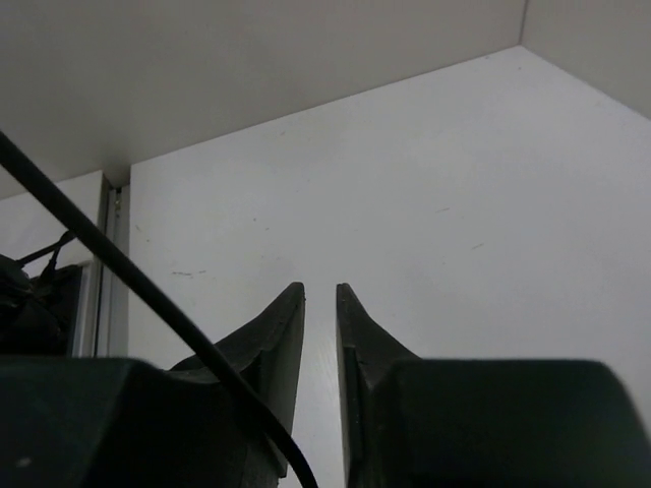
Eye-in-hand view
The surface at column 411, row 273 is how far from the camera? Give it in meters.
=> Approximately 0.413 meters.
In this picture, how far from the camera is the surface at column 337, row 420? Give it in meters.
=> Depth: 0.328 meters.
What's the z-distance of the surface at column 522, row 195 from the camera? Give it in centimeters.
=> 46.4 centimeters.
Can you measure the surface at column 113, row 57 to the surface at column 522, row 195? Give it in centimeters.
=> Somewhere around 54.3 centimeters.
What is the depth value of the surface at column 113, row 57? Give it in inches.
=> That's 20.2 inches.
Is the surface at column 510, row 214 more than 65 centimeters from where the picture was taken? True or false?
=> false
